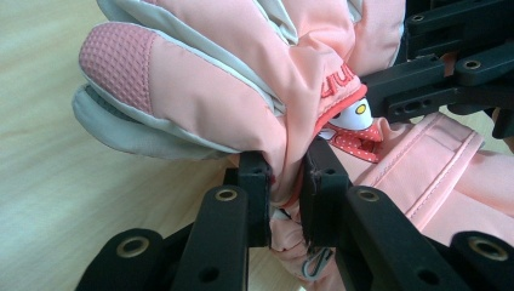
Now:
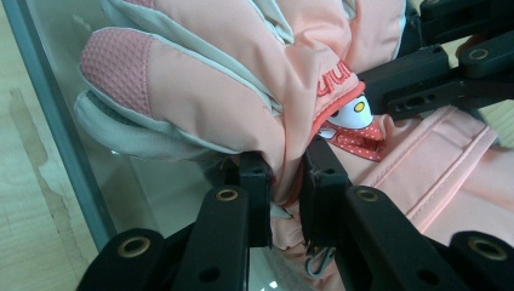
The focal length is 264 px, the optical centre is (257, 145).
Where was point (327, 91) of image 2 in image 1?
moved
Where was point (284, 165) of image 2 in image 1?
moved
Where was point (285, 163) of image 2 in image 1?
moved
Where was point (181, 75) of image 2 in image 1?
moved
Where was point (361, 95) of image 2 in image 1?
moved
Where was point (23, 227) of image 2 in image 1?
out of view
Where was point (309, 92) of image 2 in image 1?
moved
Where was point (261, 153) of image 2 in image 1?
moved
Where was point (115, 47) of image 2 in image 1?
moved
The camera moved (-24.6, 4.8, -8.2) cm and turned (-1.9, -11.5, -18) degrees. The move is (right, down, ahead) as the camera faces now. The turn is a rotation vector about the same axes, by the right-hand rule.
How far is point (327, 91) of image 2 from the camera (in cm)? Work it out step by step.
Match in image 1: it moved, so can't triangulate
Depth by eye: about 8.8 cm
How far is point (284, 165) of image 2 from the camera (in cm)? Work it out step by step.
Match in image 1: it moved, so can't triangulate
Depth by eye: about 9.1 cm
